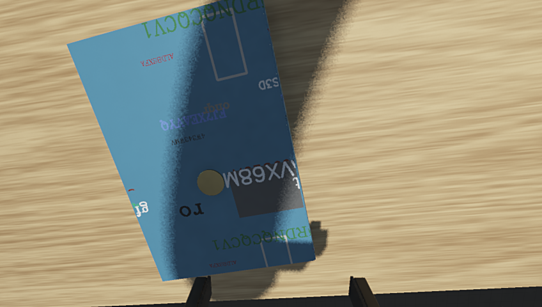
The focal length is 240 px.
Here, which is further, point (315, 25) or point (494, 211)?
point (494, 211)

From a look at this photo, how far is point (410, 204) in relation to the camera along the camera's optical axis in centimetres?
19.8

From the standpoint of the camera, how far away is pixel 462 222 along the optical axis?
0.199m

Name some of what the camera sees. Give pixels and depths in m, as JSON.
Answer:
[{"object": "coin", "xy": [210, 182], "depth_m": 0.180}, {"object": "book", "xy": [195, 123], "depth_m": 0.171}]

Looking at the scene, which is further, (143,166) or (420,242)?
(420,242)

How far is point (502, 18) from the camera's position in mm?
159

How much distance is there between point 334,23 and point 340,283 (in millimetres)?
216

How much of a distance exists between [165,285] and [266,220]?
0.135 metres

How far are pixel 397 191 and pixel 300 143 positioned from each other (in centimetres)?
8.7

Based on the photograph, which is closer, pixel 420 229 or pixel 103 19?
pixel 103 19

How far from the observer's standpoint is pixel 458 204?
0.641 ft

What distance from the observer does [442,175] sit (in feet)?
0.624

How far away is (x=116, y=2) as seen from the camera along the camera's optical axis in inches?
6.78

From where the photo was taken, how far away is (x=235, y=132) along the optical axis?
171mm

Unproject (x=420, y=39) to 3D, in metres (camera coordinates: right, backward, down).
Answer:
(0.102, -0.166, -0.077)

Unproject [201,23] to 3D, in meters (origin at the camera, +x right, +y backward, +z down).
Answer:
(-0.044, -0.153, -0.081)

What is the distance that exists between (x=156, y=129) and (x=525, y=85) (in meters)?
0.259

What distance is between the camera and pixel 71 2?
17.4cm
